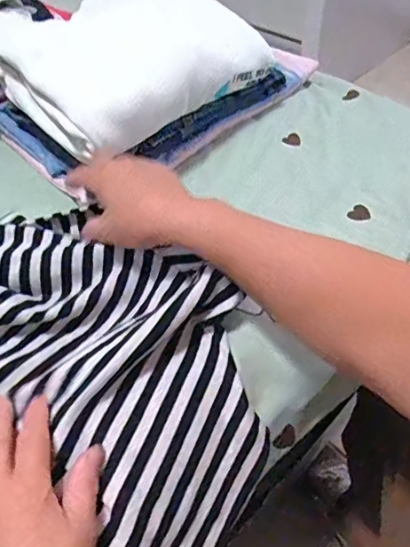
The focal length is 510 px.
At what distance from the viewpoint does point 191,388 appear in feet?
1.356

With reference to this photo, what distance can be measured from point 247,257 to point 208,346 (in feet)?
0.288

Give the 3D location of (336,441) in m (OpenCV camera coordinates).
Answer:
(0.209, 0.266, 0.801)

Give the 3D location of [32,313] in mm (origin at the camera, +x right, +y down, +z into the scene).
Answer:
(-150, 34, 443)

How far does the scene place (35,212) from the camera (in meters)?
0.584

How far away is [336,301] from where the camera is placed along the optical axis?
1.195 ft

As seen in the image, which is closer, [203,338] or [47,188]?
[203,338]

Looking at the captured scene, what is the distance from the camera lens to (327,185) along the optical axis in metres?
0.584

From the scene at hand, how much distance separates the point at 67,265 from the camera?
18.82 inches

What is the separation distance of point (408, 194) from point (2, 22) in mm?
504

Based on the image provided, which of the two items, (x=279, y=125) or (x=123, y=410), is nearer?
(x=123, y=410)

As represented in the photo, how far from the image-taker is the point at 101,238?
0.467 meters

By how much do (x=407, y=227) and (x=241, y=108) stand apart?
26.2 cm

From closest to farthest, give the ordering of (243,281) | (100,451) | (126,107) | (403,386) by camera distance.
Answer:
(403,386), (100,451), (243,281), (126,107)

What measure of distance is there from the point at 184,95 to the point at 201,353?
29.9 centimetres

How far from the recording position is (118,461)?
37.8cm

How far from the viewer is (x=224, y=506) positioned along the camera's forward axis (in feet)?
1.311

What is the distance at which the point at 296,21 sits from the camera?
65.33 inches

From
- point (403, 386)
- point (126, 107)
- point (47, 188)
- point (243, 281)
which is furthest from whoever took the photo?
point (47, 188)

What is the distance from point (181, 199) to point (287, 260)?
0.354 feet

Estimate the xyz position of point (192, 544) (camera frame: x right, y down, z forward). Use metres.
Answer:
(-0.010, 0.207, 0.382)

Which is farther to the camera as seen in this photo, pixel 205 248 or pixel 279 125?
pixel 279 125

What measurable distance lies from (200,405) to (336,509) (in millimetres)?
501
